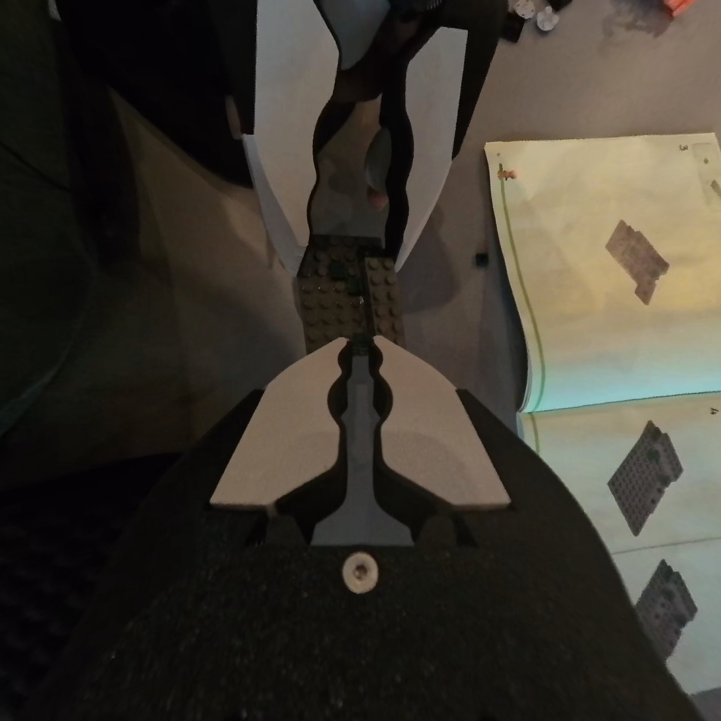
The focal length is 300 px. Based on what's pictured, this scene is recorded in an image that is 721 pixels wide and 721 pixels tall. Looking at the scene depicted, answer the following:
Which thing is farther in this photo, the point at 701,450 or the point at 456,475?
the point at 701,450

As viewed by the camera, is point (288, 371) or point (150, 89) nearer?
point (288, 371)

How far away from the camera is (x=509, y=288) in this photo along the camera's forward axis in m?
0.210

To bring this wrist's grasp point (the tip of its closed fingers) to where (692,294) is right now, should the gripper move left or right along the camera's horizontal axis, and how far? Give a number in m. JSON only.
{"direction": "right", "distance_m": 0.217}

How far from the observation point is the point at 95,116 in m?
0.198

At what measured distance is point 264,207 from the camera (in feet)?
0.396

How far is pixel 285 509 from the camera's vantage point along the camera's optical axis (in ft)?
0.210

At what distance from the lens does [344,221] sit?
0.206m

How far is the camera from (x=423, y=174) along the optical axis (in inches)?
5.24

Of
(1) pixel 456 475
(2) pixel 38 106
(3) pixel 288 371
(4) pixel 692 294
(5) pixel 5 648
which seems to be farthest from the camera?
(4) pixel 692 294

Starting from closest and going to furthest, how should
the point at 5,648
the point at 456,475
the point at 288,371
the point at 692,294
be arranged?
the point at 456,475
the point at 288,371
the point at 5,648
the point at 692,294

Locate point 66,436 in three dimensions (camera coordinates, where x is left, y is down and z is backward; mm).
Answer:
(183, 48, -188)

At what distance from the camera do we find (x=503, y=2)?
0.111 metres

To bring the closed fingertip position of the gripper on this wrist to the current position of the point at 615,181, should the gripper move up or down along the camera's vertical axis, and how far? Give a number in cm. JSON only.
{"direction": "up", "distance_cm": 11.8}

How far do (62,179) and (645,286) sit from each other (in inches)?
13.20

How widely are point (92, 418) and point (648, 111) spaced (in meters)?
0.439

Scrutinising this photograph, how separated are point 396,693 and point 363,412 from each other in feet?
0.533

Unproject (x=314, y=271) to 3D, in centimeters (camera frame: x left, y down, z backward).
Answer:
(2.3, -4.4, -15.0)

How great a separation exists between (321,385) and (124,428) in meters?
0.169

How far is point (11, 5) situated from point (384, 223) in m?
0.189

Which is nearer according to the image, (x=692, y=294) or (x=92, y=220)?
(x=92, y=220)

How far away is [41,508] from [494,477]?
0.234 meters

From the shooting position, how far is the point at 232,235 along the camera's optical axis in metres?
0.200

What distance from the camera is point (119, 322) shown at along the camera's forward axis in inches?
7.61

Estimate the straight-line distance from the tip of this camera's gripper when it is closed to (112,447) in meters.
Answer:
0.174

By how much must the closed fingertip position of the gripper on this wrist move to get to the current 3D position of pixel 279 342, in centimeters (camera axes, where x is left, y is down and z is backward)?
(5.4, -0.3, -5.5)

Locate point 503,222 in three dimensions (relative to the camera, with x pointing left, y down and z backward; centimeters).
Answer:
(-9.8, -9.5, -20.7)
